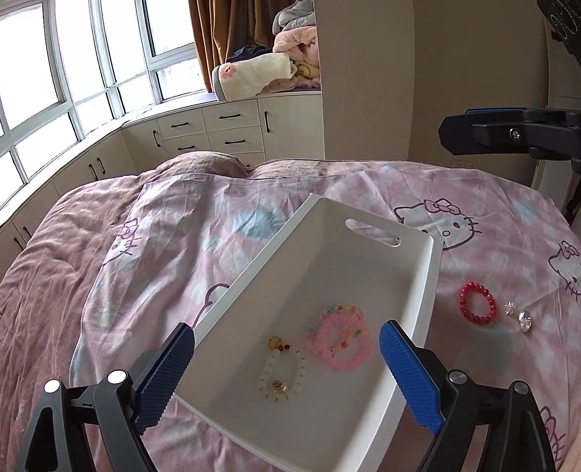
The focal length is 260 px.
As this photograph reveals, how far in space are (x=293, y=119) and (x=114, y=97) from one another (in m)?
2.00

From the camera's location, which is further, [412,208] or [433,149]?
[433,149]

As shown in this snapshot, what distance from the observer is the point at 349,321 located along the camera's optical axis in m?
0.30

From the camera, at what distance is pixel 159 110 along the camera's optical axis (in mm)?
1527

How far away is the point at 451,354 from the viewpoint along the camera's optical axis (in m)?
0.25

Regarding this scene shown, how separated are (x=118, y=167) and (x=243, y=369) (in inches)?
72.37

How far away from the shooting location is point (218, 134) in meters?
1.46

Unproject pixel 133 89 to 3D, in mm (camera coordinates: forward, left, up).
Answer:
(1846, 1506, 1471)

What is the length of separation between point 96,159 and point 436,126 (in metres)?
1.98

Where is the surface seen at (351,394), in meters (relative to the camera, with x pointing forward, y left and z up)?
(0.237, -0.068, -0.172)

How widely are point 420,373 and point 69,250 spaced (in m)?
0.72

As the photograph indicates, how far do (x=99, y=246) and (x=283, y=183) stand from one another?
412mm

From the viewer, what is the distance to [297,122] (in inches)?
52.67

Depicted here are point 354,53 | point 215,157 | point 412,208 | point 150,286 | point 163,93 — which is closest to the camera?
point 150,286

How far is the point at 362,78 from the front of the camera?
0.85m

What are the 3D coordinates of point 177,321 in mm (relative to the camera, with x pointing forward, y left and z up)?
(300, 149, -110)

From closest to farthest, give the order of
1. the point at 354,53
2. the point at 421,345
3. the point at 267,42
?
1. the point at 421,345
2. the point at 354,53
3. the point at 267,42

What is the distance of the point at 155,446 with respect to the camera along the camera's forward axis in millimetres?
173

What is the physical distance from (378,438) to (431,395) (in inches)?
4.40

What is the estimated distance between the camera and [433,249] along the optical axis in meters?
0.27

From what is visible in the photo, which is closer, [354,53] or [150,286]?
[150,286]

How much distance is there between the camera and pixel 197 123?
141.8 centimetres

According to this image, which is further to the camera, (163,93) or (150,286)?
(163,93)
